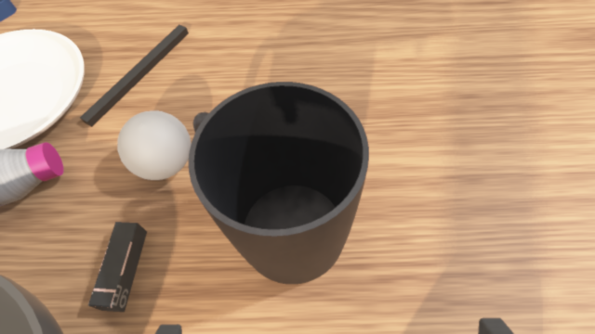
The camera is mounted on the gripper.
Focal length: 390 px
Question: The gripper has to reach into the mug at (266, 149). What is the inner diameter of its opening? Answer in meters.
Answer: 0.087

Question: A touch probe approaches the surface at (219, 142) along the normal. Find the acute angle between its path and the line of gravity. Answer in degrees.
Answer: 89

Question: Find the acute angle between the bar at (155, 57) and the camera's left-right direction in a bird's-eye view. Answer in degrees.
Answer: 58

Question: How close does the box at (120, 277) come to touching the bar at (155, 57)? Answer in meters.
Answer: 0.119

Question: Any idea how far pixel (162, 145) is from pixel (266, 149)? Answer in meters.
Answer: 0.084

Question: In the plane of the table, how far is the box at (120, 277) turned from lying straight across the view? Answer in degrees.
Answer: 86

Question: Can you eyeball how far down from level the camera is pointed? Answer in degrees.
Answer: 60

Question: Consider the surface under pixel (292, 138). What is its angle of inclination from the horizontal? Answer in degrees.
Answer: 87

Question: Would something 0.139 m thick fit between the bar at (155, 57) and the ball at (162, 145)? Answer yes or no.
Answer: no

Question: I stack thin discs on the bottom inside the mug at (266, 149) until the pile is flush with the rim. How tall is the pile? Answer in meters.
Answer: 0.115

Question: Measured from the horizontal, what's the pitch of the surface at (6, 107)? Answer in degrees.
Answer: 0

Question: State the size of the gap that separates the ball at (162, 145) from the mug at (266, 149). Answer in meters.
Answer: 0.031

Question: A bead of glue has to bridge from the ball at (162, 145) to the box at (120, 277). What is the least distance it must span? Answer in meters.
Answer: 0.036

